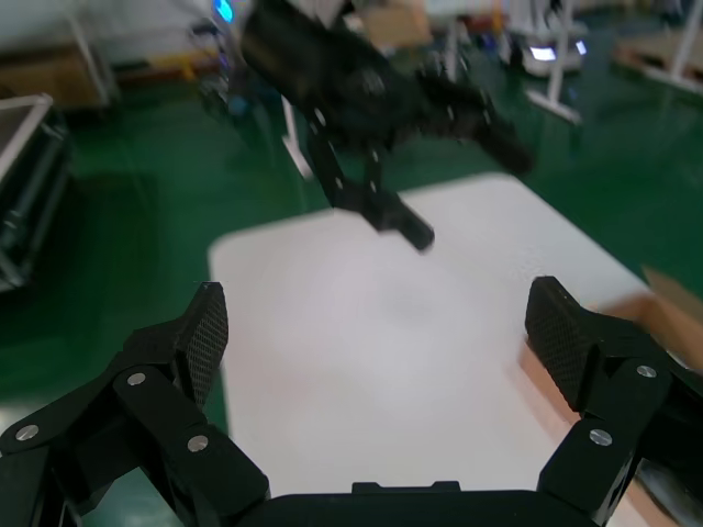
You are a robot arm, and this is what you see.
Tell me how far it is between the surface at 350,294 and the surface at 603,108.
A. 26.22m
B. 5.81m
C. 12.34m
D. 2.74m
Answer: D
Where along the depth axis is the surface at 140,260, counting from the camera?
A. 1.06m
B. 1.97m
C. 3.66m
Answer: B
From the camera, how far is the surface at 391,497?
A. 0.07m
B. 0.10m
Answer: A
